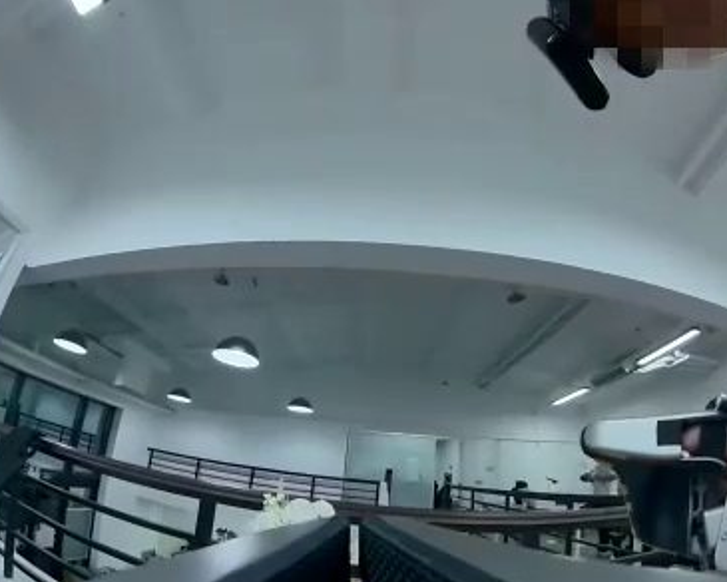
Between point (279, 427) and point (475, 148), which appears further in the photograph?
point (279, 427)

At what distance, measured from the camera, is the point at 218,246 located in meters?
1.523

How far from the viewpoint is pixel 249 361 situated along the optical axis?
2970mm

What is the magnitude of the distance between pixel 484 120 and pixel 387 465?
17.699ft

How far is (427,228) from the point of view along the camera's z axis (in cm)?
150.4

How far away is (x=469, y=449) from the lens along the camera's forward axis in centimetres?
473.1

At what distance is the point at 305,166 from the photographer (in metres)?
1.820

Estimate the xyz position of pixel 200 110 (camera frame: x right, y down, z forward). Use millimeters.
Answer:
(-1330, -1602, 2328)

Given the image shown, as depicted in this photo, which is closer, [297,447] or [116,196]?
[116,196]

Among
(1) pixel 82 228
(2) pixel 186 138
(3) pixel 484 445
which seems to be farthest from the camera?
(3) pixel 484 445

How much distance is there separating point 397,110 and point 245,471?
236.73 inches

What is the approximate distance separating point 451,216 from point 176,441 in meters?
6.389

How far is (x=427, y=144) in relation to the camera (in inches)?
75.32

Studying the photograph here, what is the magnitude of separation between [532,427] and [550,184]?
15.487 ft

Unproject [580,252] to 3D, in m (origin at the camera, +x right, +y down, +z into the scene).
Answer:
(1.130, -0.256, 1.449)

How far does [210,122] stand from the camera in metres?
2.207

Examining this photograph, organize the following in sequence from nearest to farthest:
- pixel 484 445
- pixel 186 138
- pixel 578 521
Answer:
1. pixel 578 521
2. pixel 186 138
3. pixel 484 445

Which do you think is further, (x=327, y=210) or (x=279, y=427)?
(x=279, y=427)

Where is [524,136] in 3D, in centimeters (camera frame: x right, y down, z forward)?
(111.4, -113.4, 200.6)

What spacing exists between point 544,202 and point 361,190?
1.039m

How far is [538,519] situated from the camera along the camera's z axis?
786mm

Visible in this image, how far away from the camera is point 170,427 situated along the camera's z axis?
5.067 meters

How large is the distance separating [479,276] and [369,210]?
0.648 m
